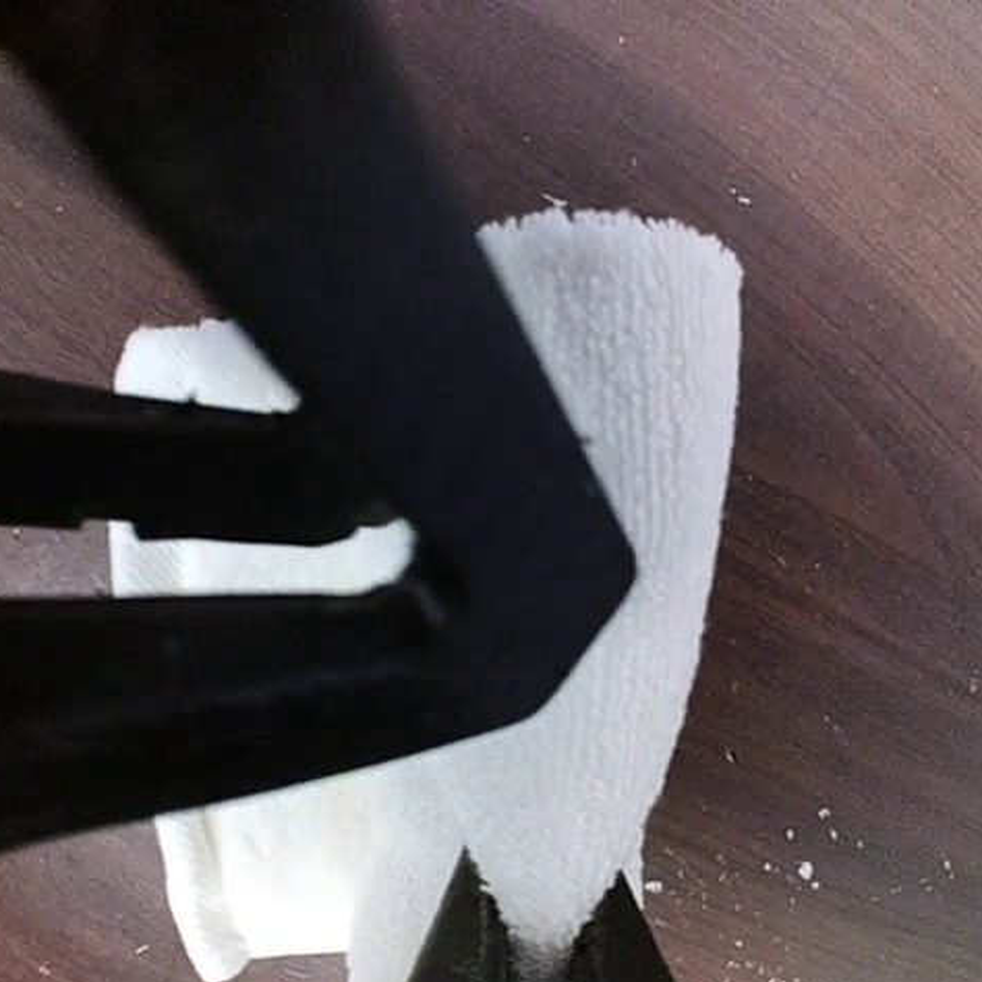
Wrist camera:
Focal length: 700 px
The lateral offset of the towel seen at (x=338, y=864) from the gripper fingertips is 3.8 centimeters to the left.
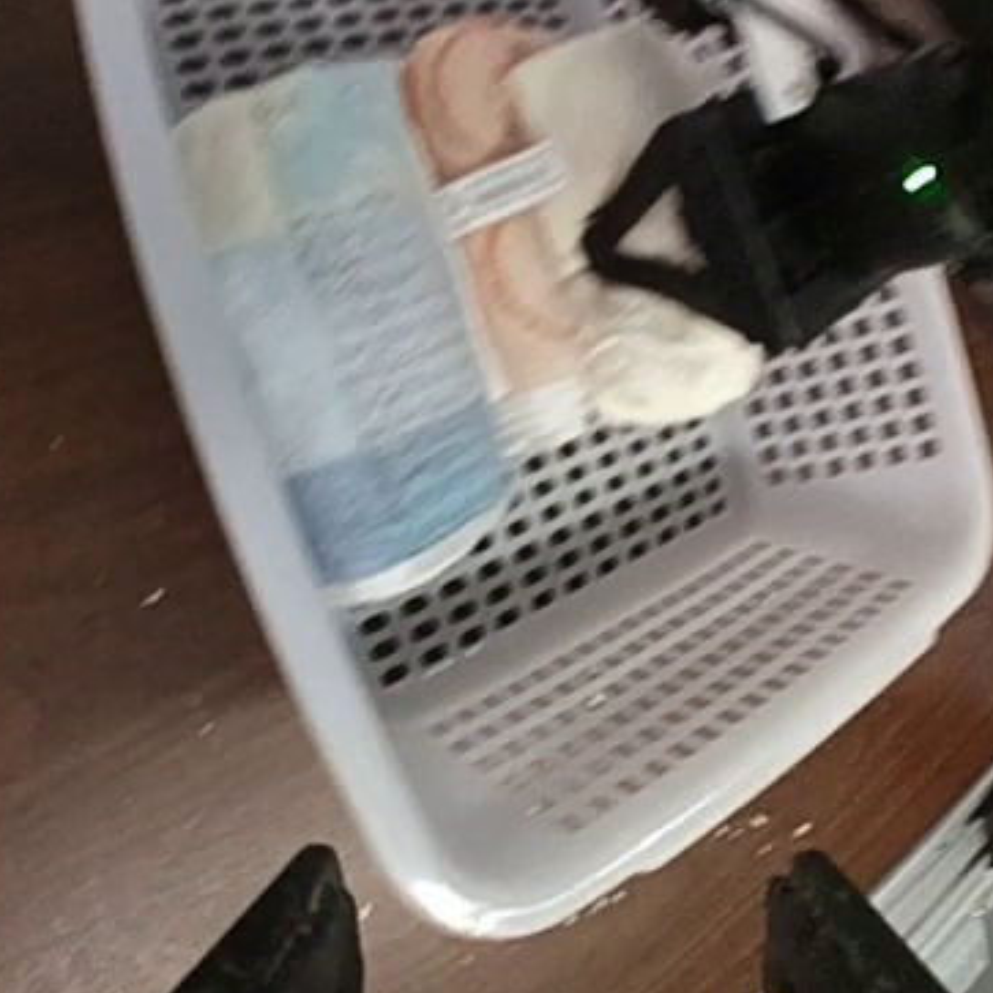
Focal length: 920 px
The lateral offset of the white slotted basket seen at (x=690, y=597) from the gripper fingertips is 4.9 centimeters to the right.
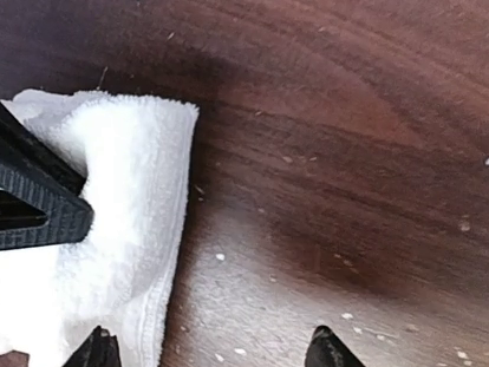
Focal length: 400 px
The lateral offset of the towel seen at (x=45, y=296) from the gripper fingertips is 6.3 centimeters to the left.
